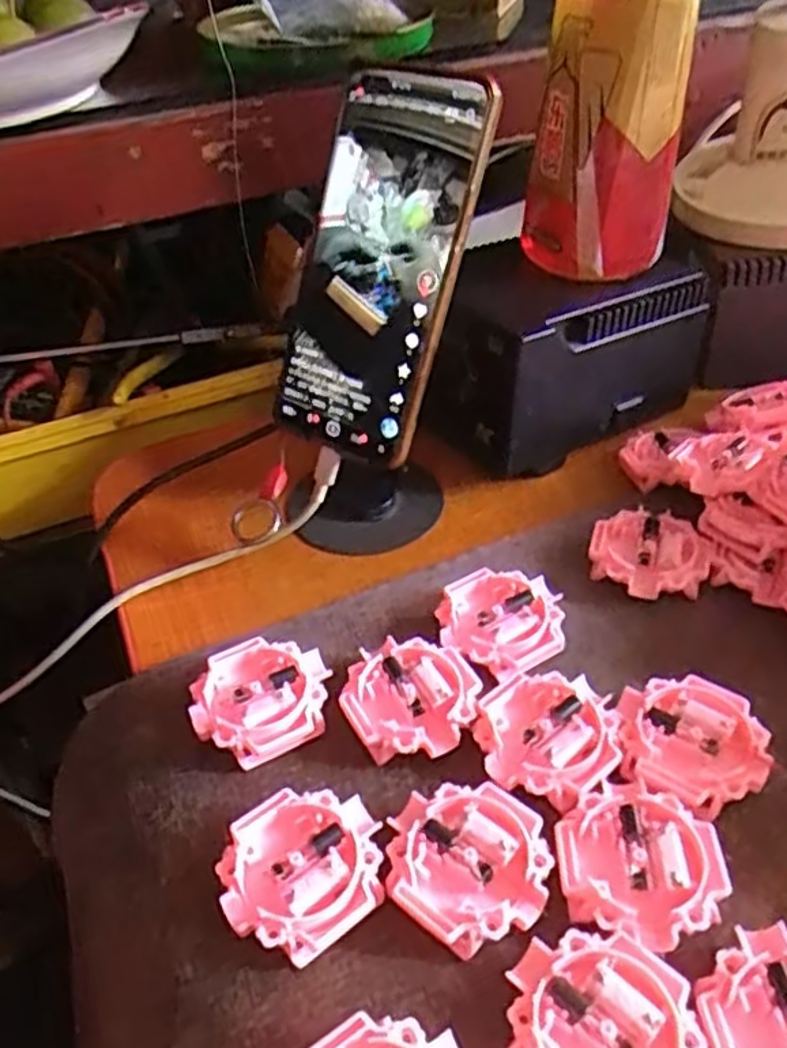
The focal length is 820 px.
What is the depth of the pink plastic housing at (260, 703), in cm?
33.0
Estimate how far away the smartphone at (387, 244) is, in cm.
36.9
